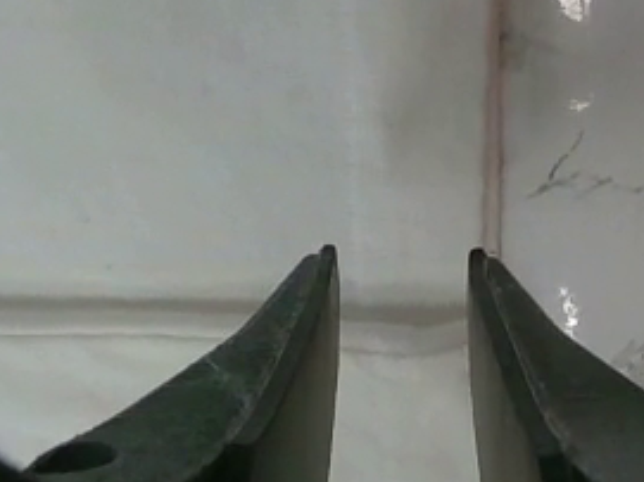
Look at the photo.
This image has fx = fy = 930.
Guess how far the surface at <388, 314> is from the lens. [millimetres]
Answer:
199 mm.
How far into the scene is the surface at <471, 305>, counting from the camera in millimetres?
Answer:
138 mm.
Find the distance between the surface at <388, 314> and the surface at <445, 390>. [millimetres]
Answer:
26 mm.
What's the camera depth reading for the surface at <445, 390> in millimetres?
Answer:
212 mm.
